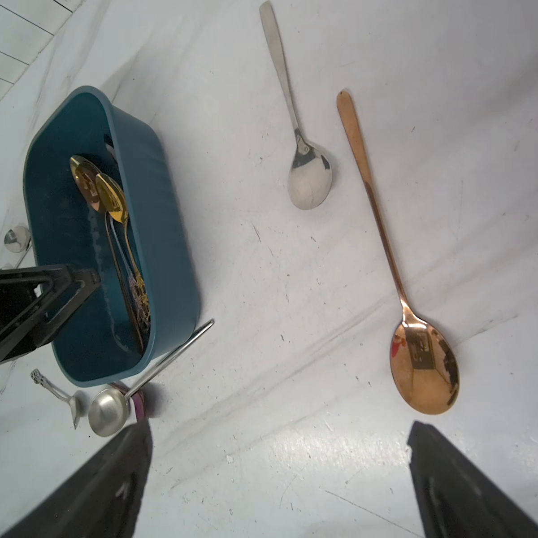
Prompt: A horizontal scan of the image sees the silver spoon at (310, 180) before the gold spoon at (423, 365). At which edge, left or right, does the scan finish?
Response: Right

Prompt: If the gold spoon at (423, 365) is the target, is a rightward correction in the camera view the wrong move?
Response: No

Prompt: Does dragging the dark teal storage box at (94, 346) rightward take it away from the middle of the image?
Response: No

